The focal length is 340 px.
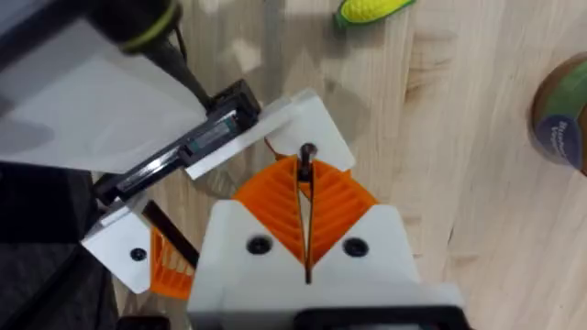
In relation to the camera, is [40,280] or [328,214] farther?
[40,280]

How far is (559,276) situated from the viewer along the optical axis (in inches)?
18.62

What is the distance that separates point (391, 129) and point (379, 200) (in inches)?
3.59

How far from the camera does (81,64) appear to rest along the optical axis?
96mm

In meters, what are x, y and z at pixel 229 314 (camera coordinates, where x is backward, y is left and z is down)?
(-0.116, 0.024, 0.054)

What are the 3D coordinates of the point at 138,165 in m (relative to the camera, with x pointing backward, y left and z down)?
(-0.179, 0.085, 0.003)

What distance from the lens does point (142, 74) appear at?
4.83 inches

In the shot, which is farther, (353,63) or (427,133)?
(427,133)

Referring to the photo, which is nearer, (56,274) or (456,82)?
(56,274)

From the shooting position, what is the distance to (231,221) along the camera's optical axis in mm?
150

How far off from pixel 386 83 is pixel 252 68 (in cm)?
14.6

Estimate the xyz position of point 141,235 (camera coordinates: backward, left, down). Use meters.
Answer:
(-0.213, 0.099, 0.048)

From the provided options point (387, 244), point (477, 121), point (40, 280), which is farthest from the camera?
point (40, 280)

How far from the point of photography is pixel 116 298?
468 millimetres

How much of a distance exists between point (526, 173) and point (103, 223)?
17.81 inches

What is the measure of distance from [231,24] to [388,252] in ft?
0.946

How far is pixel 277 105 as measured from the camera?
7.76 inches

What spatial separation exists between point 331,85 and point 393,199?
0.536ft

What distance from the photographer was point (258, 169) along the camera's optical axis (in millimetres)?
398

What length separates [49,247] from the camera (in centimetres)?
141.3

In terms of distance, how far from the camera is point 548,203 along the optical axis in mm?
430

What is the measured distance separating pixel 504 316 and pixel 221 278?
0.534 meters

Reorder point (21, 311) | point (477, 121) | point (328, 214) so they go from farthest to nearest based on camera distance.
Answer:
1. point (477, 121)
2. point (21, 311)
3. point (328, 214)
